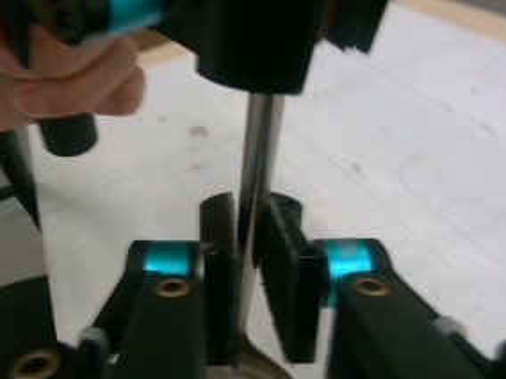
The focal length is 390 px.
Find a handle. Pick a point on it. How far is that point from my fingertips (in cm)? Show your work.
Where the fingertips would meet: at (237, 240), depth: about 11.2 cm
Handle: at (68, 132), depth: about 15.7 cm
Forward = object depth - fingertip depth = 15.7 - 11.2 = 4.5 cm
Right of the fingertips: about -6.5 cm
Down from the fingertips: about -4.1 cm
Total distance = sqrt(forward^2 + right^2 + down^2) = sqrt(4.5^2 + (-6.5)^2 + (-4.1)^2) = 8.9 cm
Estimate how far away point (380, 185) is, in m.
0.300
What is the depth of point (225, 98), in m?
0.427
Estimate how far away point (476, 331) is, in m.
0.214
